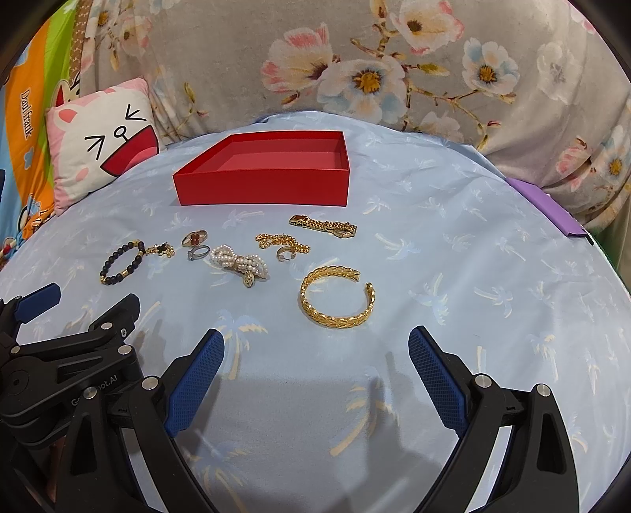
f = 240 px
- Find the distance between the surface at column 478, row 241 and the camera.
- 257 millimeters
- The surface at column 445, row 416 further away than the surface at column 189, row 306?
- no
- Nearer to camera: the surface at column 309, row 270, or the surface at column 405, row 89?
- the surface at column 309, row 270
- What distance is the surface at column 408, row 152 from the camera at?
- 448 millimeters
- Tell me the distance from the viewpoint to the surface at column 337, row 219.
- 282 millimeters
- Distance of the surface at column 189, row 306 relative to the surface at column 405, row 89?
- 616 millimeters
